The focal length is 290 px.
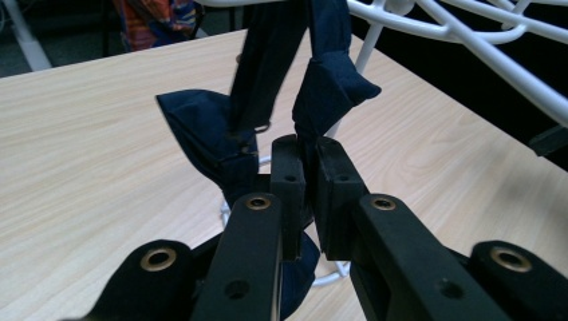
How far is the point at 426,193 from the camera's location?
33.0 centimetres

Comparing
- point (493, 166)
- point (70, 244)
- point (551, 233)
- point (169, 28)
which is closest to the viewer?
point (70, 244)

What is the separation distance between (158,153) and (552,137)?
44.1cm

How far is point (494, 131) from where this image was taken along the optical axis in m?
0.450

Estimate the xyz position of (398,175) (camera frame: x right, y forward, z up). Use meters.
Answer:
(0.134, 0.340, -0.018)

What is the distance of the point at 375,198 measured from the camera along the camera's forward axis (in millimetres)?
79

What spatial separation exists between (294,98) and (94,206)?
0.261 m

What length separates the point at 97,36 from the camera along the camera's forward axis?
1451mm

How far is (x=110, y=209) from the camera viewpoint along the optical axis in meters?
0.242

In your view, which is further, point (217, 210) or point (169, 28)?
point (169, 28)

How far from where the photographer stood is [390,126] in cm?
39.9

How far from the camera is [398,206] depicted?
0.246ft

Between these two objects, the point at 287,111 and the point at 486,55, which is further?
the point at 287,111

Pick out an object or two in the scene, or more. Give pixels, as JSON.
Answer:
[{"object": "cloth", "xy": [201, 126]}]

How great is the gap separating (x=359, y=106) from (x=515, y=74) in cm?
36.4

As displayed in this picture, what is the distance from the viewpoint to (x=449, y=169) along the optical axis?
36.7 centimetres

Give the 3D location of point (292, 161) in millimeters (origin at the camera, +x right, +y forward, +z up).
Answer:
(3, 97, 0)

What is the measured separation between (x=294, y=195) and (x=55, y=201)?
0.245 meters
